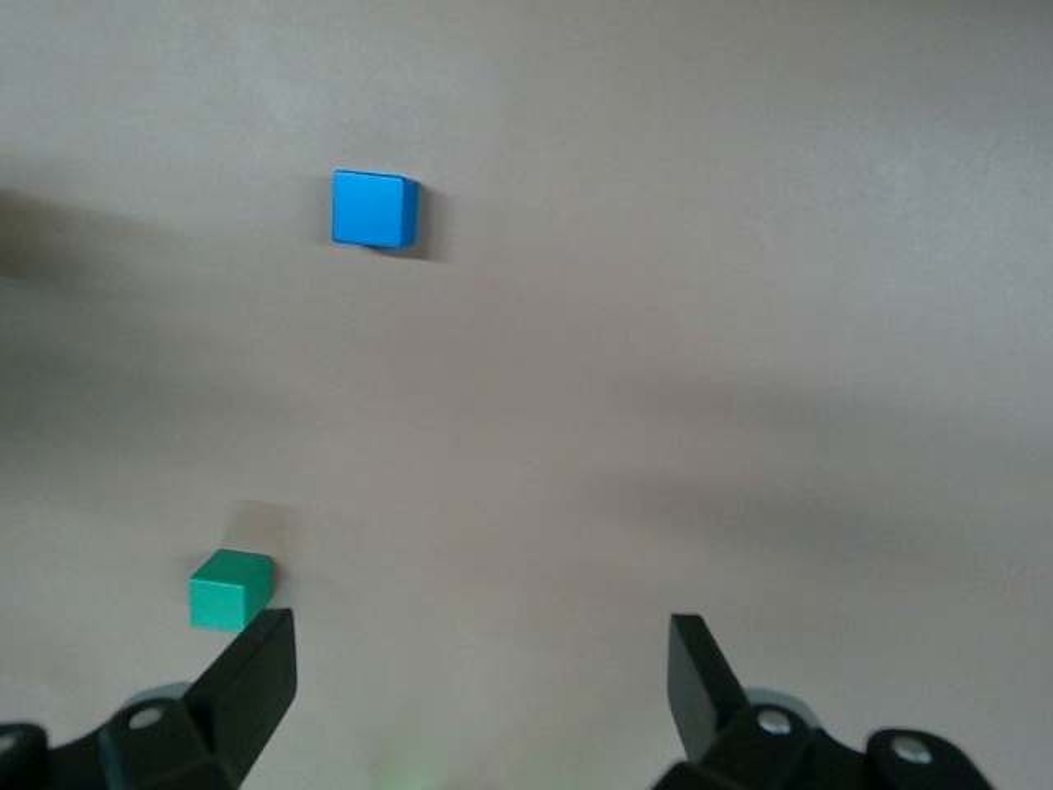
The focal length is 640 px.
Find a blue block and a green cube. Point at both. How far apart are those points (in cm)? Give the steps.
Blue block: at (374, 204), depth ≈ 43.9 cm
Green cube: at (232, 583), depth ≈ 53.6 cm
Offset across the image ≈ 32.5 cm
Depth offset = 53.6 - 43.9 = 9.7 cm
Total distance = √(offset across the image² + depth offset²) = √(32.5² + 9.7²) = 33.9 cm
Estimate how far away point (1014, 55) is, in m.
0.441
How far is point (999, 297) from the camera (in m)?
0.486
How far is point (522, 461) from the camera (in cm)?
54.0
